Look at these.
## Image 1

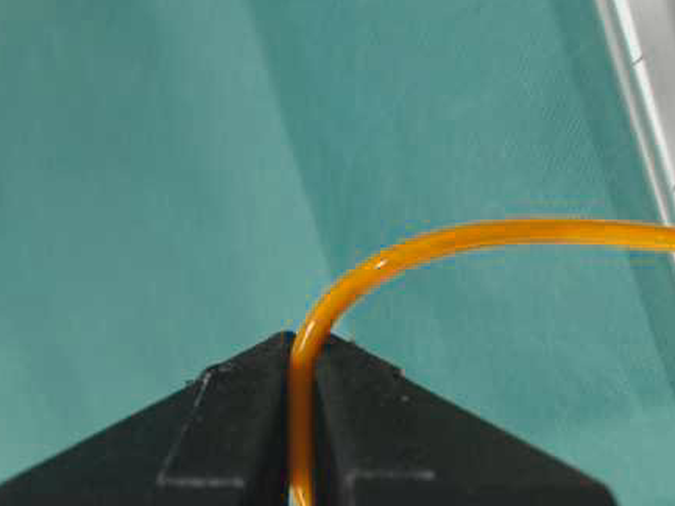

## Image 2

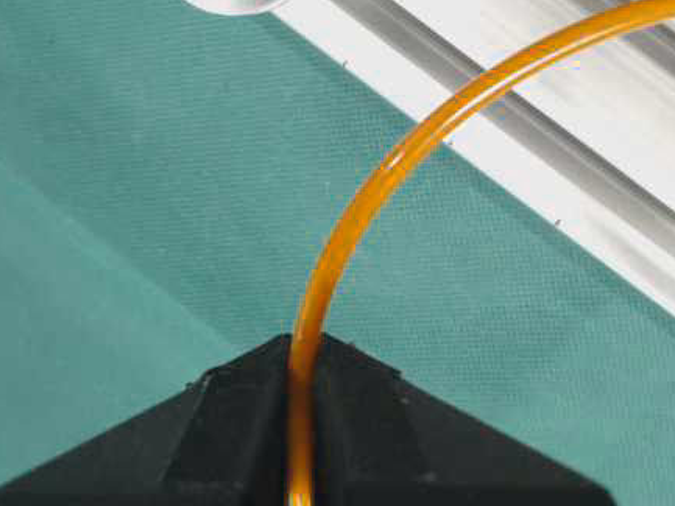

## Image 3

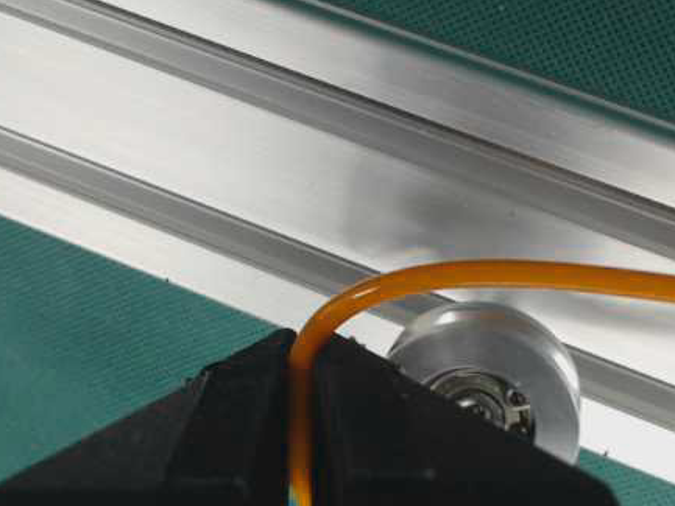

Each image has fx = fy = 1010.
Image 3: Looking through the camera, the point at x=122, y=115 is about 18.2 centimeters away.
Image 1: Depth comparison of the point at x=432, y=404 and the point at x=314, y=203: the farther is the point at x=314, y=203.
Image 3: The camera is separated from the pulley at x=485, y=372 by 14.7 centimeters.
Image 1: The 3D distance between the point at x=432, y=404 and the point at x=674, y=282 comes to 17.4 centimeters.
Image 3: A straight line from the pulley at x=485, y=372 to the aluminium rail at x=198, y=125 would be 6.8 centimeters long.
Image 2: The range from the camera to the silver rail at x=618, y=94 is 21.6 centimeters.
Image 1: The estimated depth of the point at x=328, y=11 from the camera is 26.1 centimeters.
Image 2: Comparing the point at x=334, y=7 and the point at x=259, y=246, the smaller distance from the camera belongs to the point at x=334, y=7.
